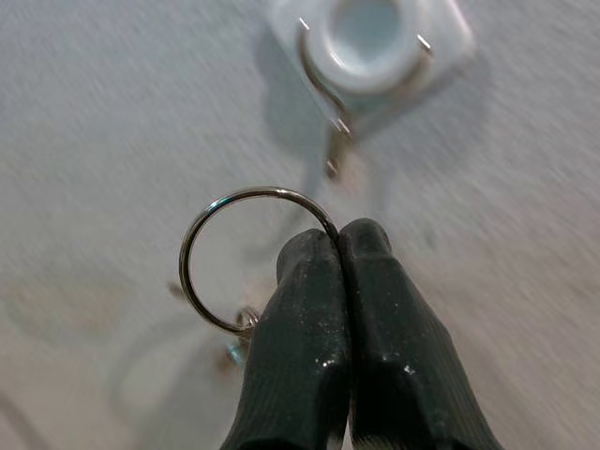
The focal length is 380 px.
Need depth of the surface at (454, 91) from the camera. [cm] 9.2 cm
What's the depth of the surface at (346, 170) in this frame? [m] 0.104 m
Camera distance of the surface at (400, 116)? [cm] 9.8 cm
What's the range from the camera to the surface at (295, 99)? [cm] 10.2 cm
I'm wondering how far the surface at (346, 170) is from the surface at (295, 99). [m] 0.023 m
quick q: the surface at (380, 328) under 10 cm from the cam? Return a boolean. True
